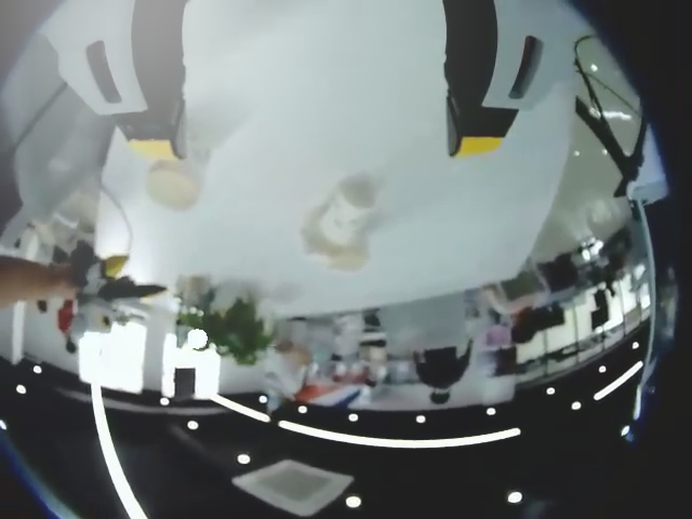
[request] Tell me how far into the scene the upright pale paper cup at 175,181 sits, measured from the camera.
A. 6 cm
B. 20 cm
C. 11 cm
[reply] B
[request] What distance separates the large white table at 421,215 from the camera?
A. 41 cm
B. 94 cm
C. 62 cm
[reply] A
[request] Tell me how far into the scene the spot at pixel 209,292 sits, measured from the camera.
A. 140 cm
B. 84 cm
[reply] B
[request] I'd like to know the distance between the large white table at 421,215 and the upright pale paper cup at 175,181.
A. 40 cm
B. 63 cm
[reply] A
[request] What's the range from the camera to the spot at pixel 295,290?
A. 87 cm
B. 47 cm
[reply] A
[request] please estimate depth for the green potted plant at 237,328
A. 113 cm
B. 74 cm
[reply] B
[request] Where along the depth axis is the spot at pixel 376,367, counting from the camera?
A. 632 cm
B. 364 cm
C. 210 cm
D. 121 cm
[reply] B
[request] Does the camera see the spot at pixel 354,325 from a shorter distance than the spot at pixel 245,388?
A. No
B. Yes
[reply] B
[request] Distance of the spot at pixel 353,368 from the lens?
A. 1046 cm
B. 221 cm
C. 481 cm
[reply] C
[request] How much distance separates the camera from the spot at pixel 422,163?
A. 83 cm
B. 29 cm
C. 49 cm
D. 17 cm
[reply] B
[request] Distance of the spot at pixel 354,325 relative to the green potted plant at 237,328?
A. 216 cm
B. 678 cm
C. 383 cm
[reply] A
